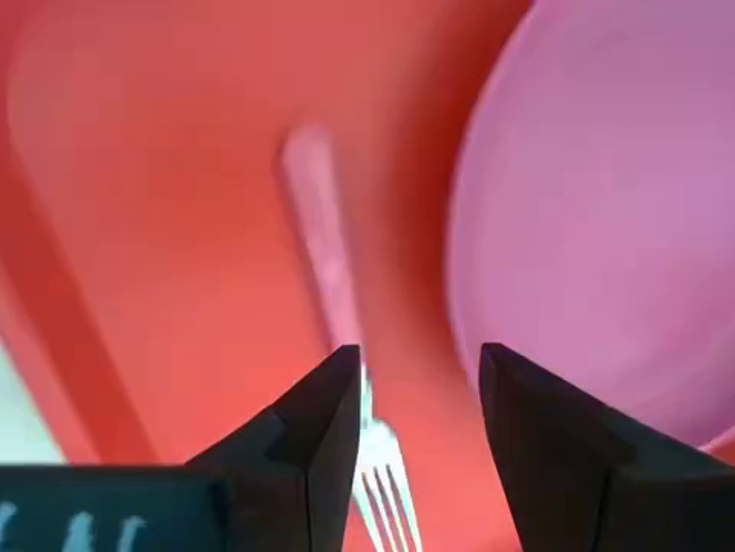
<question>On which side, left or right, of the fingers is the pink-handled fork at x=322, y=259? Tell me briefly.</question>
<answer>Measured against the claw, the pink-handled fork at x=322, y=259 lies left.</answer>
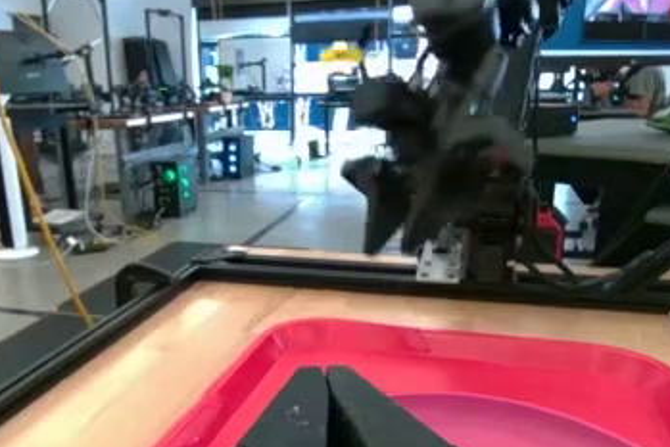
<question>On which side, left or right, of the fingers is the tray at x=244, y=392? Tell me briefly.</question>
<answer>Measured against the claw, the tray at x=244, y=392 lies left.</answer>
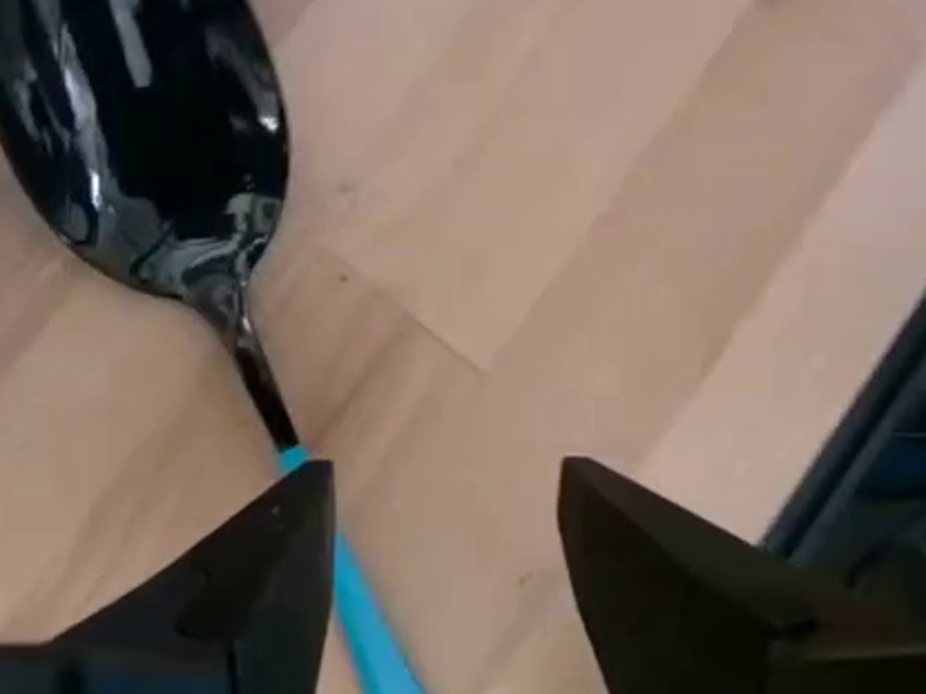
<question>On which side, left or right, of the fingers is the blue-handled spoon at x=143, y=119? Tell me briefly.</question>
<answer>Measured against the claw, the blue-handled spoon at x=143, y=119 lies left.</answer>
